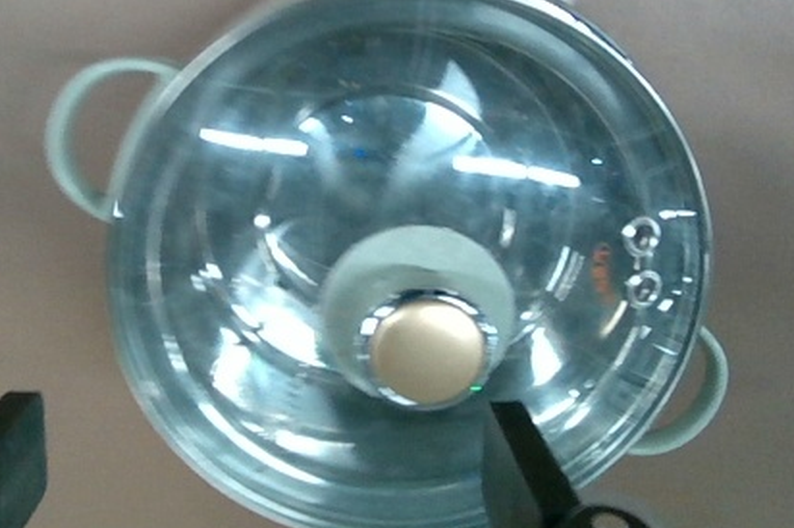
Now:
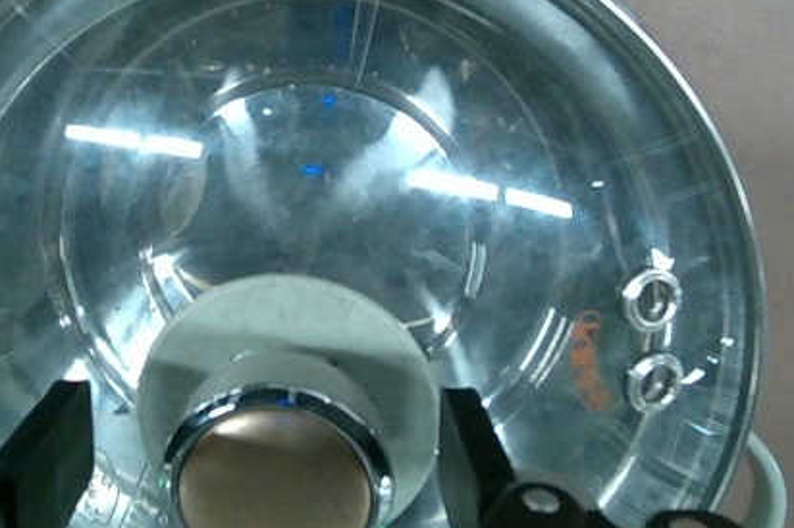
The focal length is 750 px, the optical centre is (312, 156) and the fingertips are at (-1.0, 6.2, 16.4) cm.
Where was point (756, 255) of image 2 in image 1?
[705, 208]
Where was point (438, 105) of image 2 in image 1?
[478, 107]
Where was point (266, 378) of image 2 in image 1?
[415, 286]
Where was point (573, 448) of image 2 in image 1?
[593, 332]
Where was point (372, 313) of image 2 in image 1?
[475, 247]
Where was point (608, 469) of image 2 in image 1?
[616, 344]
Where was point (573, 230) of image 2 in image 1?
[581, 194]
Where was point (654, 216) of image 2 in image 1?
[639, 184]
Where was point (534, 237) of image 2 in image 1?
[551, 200]
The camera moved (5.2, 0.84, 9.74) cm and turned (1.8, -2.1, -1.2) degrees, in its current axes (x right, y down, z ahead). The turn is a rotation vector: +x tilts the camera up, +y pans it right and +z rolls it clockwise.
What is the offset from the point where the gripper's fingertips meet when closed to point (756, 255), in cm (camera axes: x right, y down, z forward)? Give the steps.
Same point in image 1: (705, 208)
Lens distortion: small, but the shift is too small to rely on once the turn is undone
Depth by eye ≈ 18.1 cm
Right of the camera = (x − centre x) × depth ÷ focal length = (756 − 312) × 18.1 ÷ 750 = 10.7 cm
Down from the camera = (y − centre y) × depth ÷ focal length = (255 − 156) × 18.1 ÷ 750 = 2.4 cm
From the fingertips = (right, down, depth) − fingertips = (10.7, 2.4, 18.1) − (-1.0, 6.2, 16.4) = (11.7, -3.8, 1.7) cm
Would the fingertips close on that exact spot? no
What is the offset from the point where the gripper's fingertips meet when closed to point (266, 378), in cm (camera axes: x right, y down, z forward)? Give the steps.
Same point in image 1: (415, 286)
Lens distortion: small
Without the rotation = (415, 286) rotated by (-1.8, 2.1, 1.2) degrees = (441, 314)
Parallax in x = 441 − 266 = 175 px
Pixels from centre = 441 − 312 = 129 px
Depth = (focal length × move right − pixels from centre × move ahead) ÷ parallax = (750 × 5.2 − 129 × 9.74) ÷ 175 = (3900 − 1256.46) ÷ 175 = 2643.54 ÷ 175 = 15.1 cm
Right of the camera = (x − centre x) × depth ÷ focal length = (266 − 312) × 15.1 ÷ 750 = -0.9 cm
Down from the camera = (y − centre y) × depth ÷ focal length = (378 − 156) × 15.1 ÷ 750 = 4.5 cm
From the fingertips = (right, down, depth) − fingertips = (-0.9, 4.5, 15.1) − (-1.0, 6.2, 16.4) = (0.1, -1.7, -1.3) cm
Would the fingertips close on that exact spot? no
